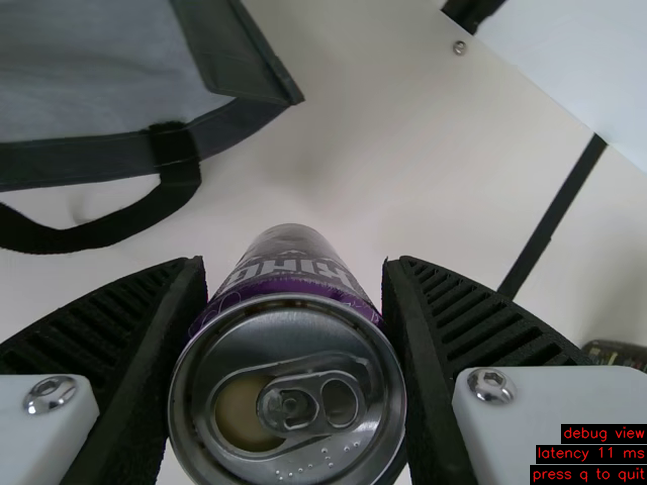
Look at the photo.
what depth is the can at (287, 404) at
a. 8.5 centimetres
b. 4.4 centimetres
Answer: a.
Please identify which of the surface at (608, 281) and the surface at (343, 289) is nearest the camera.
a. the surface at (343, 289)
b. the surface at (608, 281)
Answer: a.
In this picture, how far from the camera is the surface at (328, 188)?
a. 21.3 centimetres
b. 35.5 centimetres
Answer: b.
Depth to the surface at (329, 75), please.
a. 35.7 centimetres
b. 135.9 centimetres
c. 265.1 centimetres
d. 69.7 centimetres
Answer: a.
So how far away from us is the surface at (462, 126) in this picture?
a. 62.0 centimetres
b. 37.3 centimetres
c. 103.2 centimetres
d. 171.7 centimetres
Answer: b.
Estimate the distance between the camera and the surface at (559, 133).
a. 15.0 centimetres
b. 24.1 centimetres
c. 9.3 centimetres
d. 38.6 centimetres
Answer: d.
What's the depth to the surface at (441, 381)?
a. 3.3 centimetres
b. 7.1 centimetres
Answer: b.
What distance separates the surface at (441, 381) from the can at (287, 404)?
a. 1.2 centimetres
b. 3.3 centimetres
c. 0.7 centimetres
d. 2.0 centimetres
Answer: b.
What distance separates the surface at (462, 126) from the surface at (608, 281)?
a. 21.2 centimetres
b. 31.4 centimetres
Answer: a.
